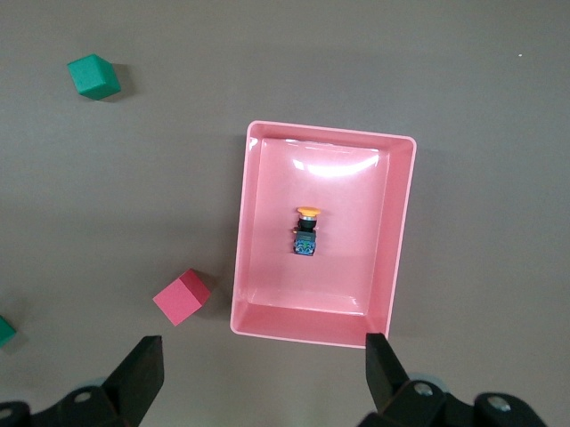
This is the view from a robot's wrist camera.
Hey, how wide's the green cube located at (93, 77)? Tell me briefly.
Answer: Probably around 2.5 inches.
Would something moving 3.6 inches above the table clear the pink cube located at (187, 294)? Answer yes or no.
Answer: Yes.
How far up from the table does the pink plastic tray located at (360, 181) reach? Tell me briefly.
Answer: I'd say 3.5 inches.
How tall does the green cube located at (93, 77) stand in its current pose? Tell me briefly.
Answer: It's 1.9 inches tall.
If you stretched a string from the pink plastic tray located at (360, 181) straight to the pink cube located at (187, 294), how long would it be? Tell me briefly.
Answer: My estimate is 13.4 inches.
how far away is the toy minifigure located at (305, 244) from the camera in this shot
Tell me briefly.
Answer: The depth is 22.4 inches.
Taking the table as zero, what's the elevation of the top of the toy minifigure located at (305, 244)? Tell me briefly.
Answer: It reaches 1.4 inches.
